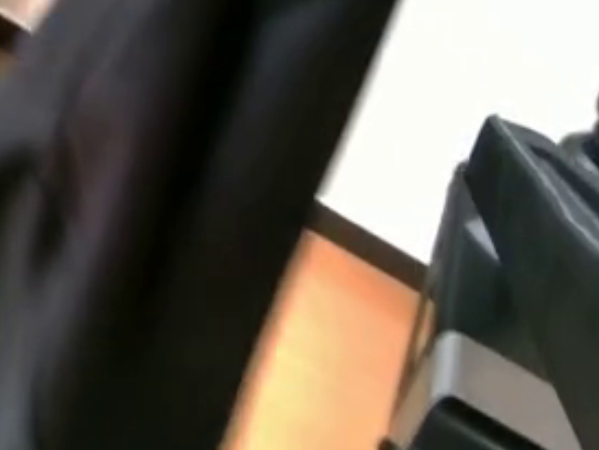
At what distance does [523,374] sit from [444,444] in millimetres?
74

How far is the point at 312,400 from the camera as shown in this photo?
58.36 inches

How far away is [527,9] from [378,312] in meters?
0.724

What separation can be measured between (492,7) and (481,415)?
3.485ft

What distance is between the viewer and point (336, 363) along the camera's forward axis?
1575mm

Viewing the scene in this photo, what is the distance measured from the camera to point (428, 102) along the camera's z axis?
4.868 feet

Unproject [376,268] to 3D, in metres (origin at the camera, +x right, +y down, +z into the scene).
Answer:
(0.171, 0.101, 1.758)

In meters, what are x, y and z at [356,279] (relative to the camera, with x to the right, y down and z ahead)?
(0.123, 0.125, 1.731)

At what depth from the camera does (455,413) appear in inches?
17.76

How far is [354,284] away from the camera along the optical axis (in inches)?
67.80

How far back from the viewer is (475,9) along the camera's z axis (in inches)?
53.57

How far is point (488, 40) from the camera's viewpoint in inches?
54.67

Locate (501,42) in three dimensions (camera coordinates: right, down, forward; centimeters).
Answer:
(36.4, -34.0, 138.4)

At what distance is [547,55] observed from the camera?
138.1 cm

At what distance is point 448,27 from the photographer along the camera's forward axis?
1390 millimetres

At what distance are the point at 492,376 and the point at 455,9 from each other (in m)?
1.038
